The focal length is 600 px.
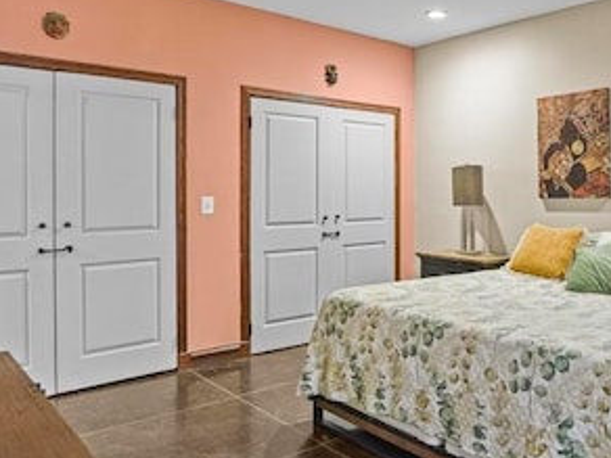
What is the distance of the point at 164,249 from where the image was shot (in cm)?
448

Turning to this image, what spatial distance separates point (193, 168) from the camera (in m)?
4.57

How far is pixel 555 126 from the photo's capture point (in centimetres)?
431

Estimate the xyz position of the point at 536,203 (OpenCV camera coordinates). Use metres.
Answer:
(1.85, -0.20, 4.56)

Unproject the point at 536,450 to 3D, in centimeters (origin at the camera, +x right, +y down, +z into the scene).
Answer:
(83, 80, 210)

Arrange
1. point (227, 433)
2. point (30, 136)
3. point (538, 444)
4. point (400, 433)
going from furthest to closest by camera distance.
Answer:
point (30, 136)
point (227, 433)
point (400, 433)
point (538, 444)

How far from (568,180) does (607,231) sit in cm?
49

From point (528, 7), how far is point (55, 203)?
11.6ft

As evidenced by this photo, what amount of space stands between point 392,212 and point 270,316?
150 cm

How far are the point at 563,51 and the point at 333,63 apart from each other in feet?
6.37

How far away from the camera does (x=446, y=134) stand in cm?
537

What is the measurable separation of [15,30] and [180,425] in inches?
98.0

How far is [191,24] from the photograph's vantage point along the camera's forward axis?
14.7 ft

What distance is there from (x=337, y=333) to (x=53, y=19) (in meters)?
2.61

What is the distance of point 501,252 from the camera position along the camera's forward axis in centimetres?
491

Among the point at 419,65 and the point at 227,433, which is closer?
the point at 227,433

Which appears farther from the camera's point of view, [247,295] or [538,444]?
[247,295]

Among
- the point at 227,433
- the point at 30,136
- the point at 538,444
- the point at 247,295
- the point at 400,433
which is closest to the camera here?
the point at 538,444

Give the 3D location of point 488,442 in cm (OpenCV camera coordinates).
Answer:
(72, 83, 231)

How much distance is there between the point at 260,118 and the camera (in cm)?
483

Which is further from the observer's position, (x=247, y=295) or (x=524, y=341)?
(x=247, y=295)

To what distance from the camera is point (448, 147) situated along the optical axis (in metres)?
5.35

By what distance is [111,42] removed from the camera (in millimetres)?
4199
